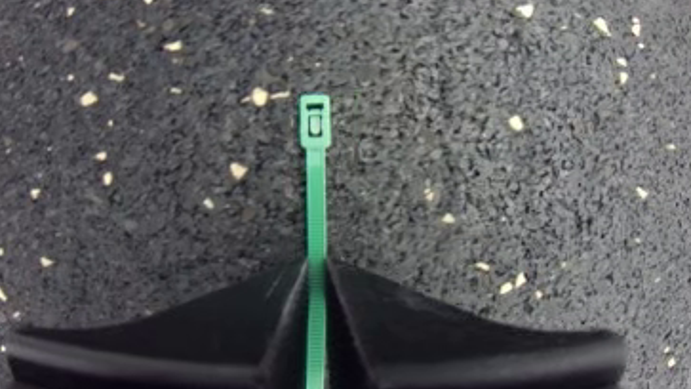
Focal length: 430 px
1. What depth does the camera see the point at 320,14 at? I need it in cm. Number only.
12.3
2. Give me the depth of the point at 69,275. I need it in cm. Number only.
11.5
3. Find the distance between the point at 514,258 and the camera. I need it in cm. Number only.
12.0
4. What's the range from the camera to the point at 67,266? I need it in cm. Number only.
11.5
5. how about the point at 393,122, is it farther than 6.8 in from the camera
nope
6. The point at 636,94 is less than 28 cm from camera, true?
yep
